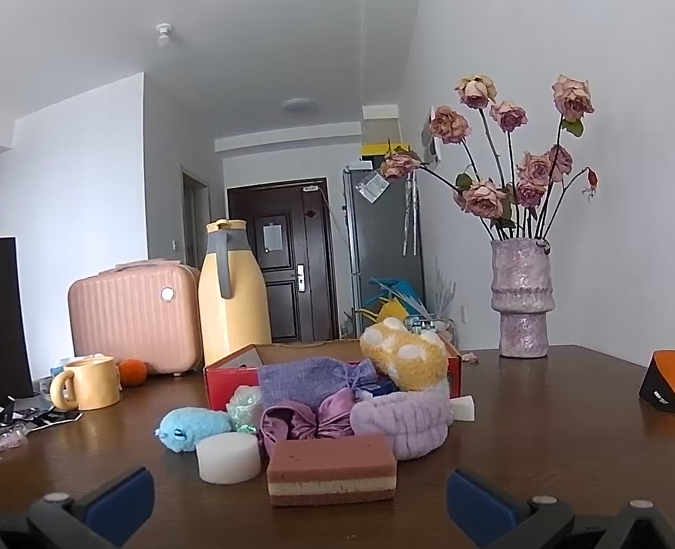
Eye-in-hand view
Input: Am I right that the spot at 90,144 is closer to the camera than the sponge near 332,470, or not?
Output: no
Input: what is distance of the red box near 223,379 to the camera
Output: Depth: 0.56m.
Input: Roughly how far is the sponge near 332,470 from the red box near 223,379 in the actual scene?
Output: The distance is about 0.29m.
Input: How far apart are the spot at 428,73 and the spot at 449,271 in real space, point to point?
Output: Looks like 1.23m.
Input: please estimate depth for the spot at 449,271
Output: Close to 2.59m.
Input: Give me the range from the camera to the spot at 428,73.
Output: Close to 2.54m.
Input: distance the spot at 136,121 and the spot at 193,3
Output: Looks like 1.10m.
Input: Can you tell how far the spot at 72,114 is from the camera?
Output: Depth: 3.09m.
